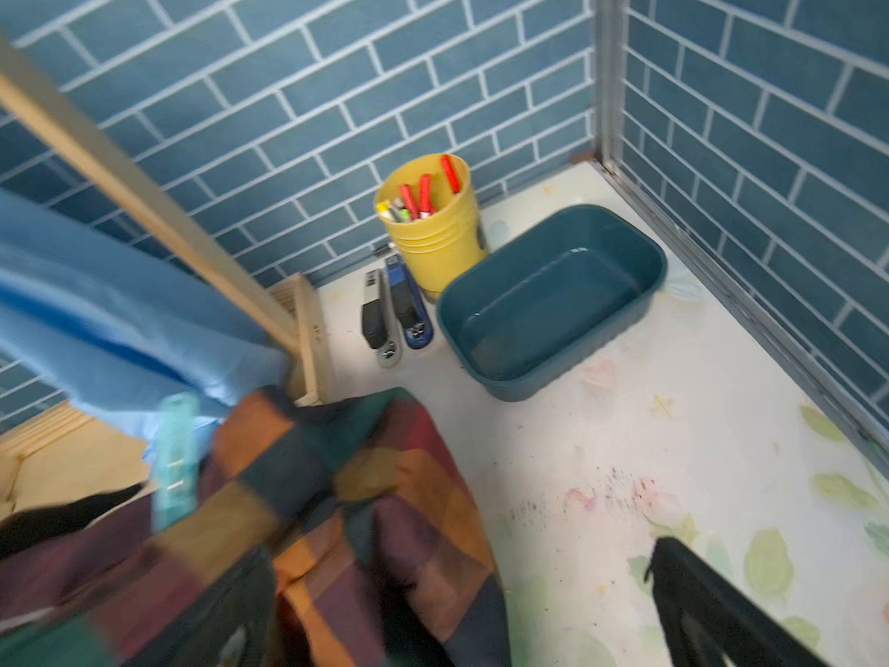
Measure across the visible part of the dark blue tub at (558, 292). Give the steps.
Actual size ≈ 25.8 cm
Edge pixels: (461, 360), (642, 233)
Size in pixels = √((642 − 461)² + (360 − 233)²) = 221 px
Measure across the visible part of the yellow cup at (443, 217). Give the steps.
Actual size ≈ 10.5 cm
Edge pixels: (396, 246), (475, 199)
Size in pixels = √((475 − 396)² + (246 − 199)²) = 92 px
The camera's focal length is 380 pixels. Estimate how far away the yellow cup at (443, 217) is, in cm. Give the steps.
Distance from the camera = focal length × actual size ÷ size in pixels = 380 × 10.5 ÷ 92 = 43.4 cm
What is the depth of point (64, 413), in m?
0.608
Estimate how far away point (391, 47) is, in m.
0.484
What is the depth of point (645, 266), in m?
0.455
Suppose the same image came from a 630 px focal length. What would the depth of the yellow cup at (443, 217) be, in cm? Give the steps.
Distance from the camera = focal length × actual size ÷ size in pixels = 630 × 10.5 ÷ 92 = 71.9 cm
